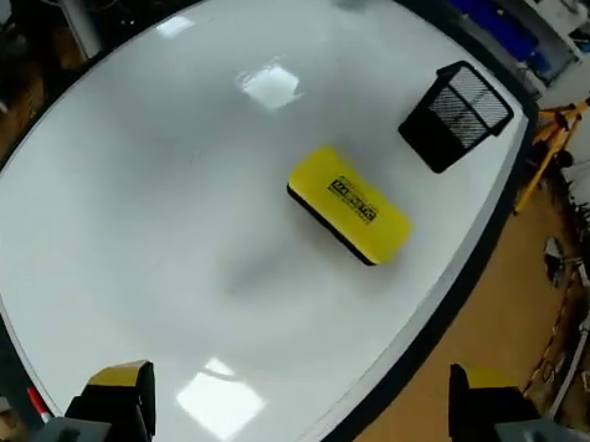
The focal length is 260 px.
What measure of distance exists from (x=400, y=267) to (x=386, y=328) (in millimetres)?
58

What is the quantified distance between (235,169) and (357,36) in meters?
0.292

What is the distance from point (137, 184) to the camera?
22.9cm

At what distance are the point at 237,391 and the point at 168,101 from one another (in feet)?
1.032

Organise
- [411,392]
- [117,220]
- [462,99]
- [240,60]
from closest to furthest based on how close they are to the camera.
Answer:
1. [462,99]
2. [117,220]
3. [240,60]
4. [411,392]

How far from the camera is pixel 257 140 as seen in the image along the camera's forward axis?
0.252 m

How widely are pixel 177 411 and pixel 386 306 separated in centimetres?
21.8

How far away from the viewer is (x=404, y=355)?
207 mm

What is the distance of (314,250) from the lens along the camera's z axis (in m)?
0.226

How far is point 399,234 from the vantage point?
0.207m

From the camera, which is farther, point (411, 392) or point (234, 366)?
point (411, 392)

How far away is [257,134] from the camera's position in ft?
0.834

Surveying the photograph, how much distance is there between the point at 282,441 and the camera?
173mm

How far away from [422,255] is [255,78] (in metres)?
0.269

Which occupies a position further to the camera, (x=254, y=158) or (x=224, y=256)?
(x=254, y=158)

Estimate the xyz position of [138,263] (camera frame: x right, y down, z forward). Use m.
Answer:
(-0.144, 0.035, 0.208)

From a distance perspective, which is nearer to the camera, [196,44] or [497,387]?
[497,387]

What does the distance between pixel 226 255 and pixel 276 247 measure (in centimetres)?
4.3

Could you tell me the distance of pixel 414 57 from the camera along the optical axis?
0.325m

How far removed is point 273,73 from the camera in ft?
0.924

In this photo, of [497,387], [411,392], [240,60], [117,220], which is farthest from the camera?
[411,392]

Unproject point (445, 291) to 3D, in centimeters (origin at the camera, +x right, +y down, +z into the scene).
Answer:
(15.3, 6.7, 22.7)

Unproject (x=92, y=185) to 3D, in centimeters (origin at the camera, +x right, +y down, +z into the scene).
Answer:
(-22.3, -4.7, 22.5)
